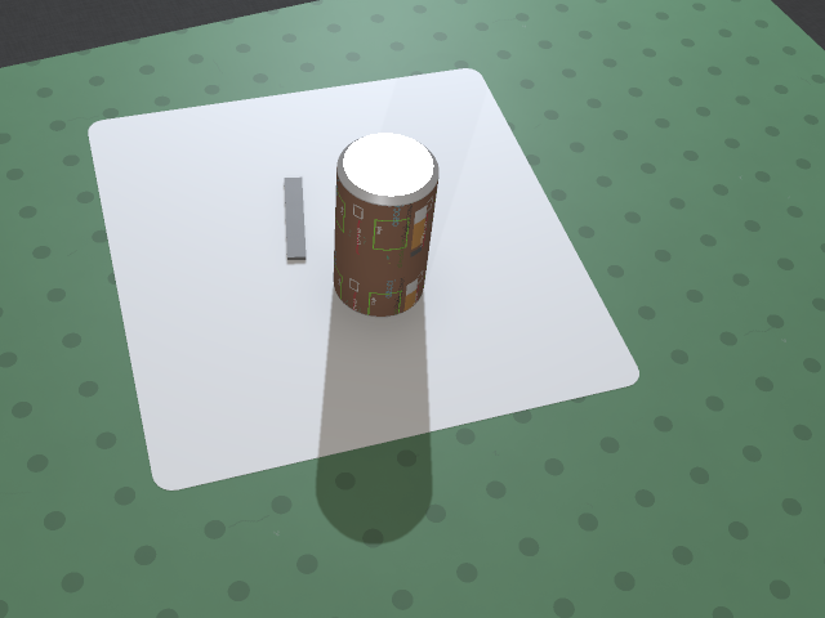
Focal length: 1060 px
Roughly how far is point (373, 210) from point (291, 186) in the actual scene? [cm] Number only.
18

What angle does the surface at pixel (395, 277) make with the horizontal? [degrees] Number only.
90

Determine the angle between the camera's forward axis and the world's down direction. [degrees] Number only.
39

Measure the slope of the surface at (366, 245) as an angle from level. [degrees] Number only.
90

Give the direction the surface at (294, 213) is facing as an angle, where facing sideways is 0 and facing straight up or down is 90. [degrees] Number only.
90

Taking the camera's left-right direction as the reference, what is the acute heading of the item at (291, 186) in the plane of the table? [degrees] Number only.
84

